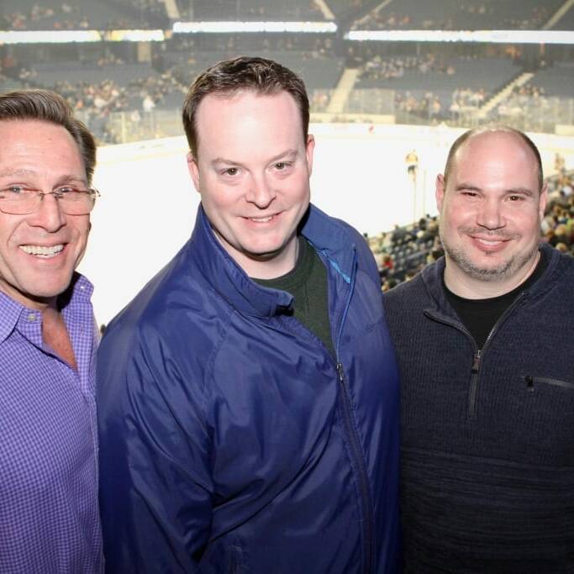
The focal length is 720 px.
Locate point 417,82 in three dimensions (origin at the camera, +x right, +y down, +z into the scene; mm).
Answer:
(3768, -5908, 20688)

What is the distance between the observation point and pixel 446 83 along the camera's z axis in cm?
2055

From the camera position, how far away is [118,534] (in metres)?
1.41

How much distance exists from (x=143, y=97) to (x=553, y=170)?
11.3 metres

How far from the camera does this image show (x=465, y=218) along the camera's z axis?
186cm

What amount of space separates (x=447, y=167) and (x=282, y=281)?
2.29 feet

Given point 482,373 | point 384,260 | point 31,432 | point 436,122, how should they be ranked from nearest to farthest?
point 31,432 < point 482,373 < point 384,260 < point 436,122

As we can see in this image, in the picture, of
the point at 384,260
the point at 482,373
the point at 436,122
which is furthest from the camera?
the point at 436,122

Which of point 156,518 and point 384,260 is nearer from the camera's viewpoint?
point 156,518

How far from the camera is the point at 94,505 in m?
1.46

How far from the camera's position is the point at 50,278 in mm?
1445

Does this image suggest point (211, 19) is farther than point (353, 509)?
Yes

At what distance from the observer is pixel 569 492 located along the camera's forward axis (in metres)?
1.66

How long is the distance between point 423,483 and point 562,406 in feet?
1.23

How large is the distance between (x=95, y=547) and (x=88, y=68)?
66.2 ft

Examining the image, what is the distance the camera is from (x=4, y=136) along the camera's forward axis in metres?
1.42

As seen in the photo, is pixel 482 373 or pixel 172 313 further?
pixel 482 373

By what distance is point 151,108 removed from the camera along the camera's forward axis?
19.6m

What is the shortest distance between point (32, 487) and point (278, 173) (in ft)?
2.51

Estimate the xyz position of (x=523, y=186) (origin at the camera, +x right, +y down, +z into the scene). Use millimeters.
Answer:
(610, -261, 1848)

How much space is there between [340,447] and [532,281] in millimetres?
709

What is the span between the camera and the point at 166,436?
1.36 meters

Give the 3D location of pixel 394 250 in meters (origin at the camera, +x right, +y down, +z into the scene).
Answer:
(1.75, -0.59, 11.61)
